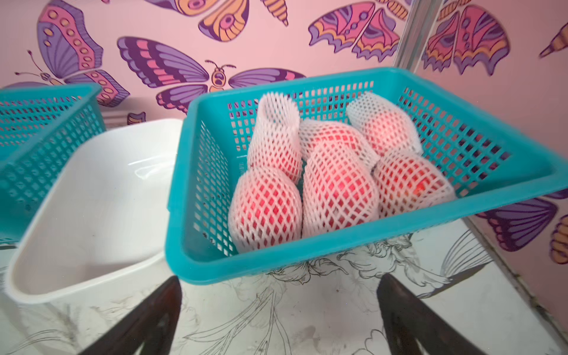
the teal basket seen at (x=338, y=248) left-right relation to gripper:
right
fingers to the teal basket forward along the approach axis:
3.8 cm
